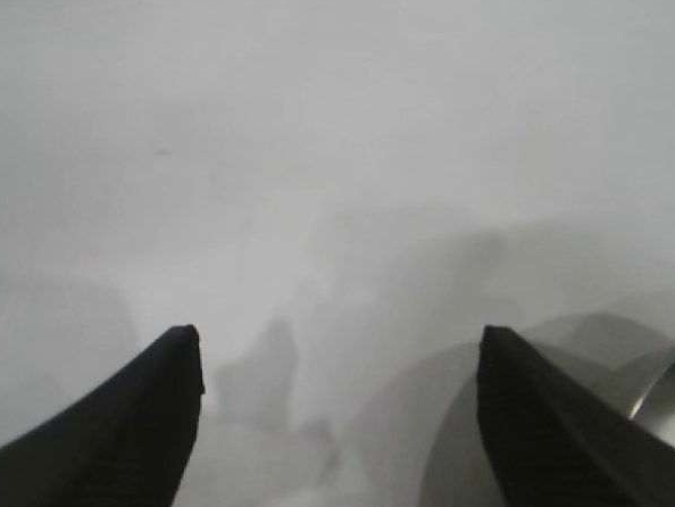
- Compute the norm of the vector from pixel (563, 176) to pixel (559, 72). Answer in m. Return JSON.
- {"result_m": 0.069}
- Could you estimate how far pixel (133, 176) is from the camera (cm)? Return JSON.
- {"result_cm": 25.3}
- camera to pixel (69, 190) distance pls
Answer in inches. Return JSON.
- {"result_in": 9.6}
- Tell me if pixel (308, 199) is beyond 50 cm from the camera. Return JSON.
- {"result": false}
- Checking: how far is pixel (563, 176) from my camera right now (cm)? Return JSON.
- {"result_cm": 33.6}
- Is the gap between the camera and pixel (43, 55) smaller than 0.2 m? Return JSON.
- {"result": false}
